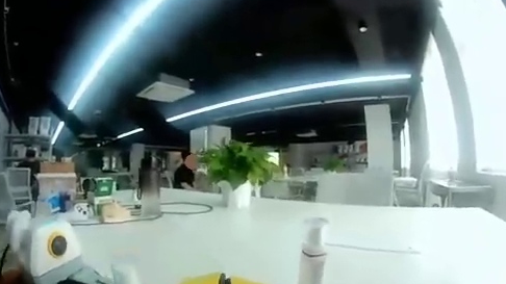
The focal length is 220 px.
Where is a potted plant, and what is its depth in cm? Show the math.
Location: (238, 165)
Endpoints: (219, 183), (267, 153)
Apparent span = sqrt((267 - 219)**2 + (183 - 153)**2) = 57 px
Real span ~ 26.1 cm
Distance from the camera = focal length * real span / apparent span = 220 * 26.1 / 57 = 100.7 cm
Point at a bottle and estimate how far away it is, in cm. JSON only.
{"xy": [312, 257], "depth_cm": 24.9}
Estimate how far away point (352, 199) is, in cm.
109.4
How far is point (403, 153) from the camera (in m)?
4.469
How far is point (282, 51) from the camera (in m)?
2.890
